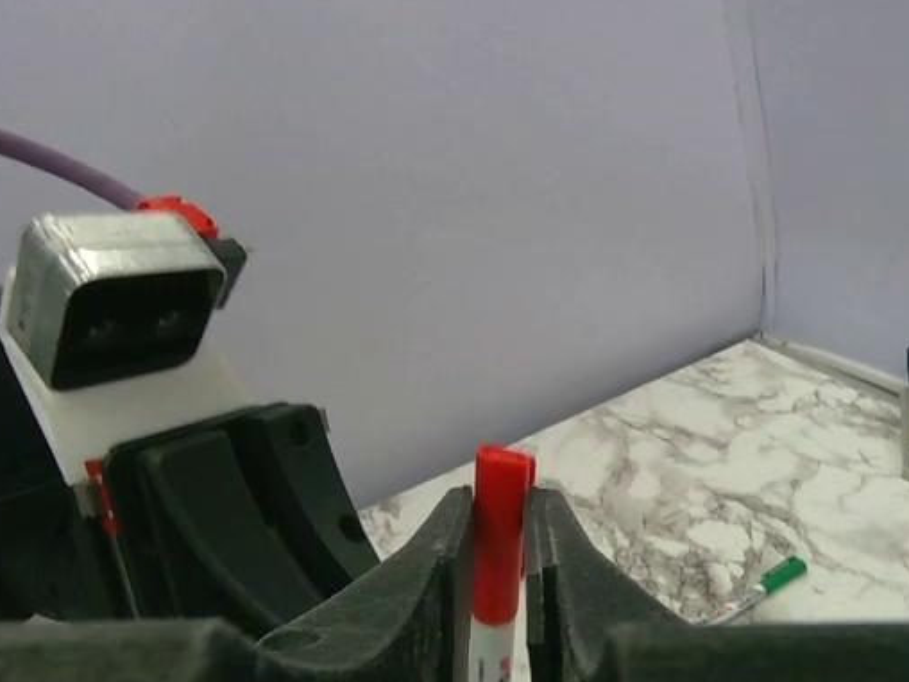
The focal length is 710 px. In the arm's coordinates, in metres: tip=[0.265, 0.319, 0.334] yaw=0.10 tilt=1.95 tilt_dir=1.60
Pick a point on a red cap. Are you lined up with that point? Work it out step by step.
Red cap: at (505, 473)
Where the gripper would land if lowered straight down: (502, 499)
Offset right in the image ≈ 0.002 m
Offset up in the image ≈ 0.000 m
Image right, in the arm's axes = (cos(yaw), sin(yaw)) = (cos(0.10), sin(0.10)) = (0.995, 0.100)
Image up, in the arm's axes = (-sin(yaw), cos(yaw)) = (-0.100, 0.995)
Move = offset right · image right + offset up · image up = 0.002 · (0.995, 0.100) + 0.000 · (-0.100, 0.995) = (0.002, 0.000) m
Goal = tip + move = (0.265, 0.319) + (0.002, 0.000) = (0.267, 0.319) m
Length of the move = √(0.002² + 0.000²) = 0.002 m
Lined up (within 0.02 m)? 0.002 < 0.02, so yes
